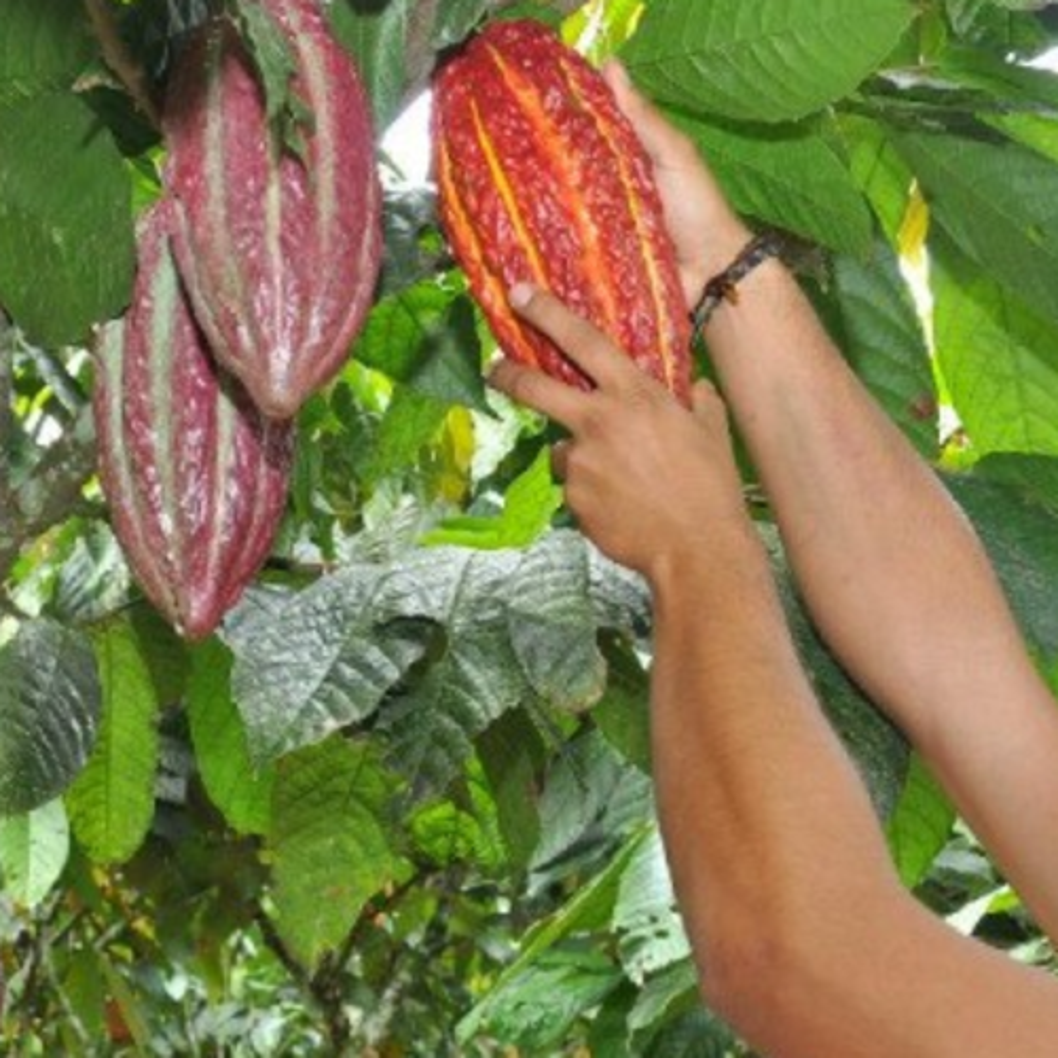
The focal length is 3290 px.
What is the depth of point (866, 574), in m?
1.946
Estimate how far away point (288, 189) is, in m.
1.437
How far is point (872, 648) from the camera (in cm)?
192.3
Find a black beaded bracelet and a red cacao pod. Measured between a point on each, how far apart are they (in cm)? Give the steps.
Black beaded bracelet: pixel (735, 278), depth ≈ 182.7 cm
Red cacao pod: pixel (183, 451), depth ≈ 150.0 cm
Offset in the image plane ≈ 29.2 cm
Depth offset = 182.7 − 150.0 = 32.7 cm
Total distance = √(offset in the image plane² + depth offset²) = √(29.2² + 32.7²) = 43.8 cm
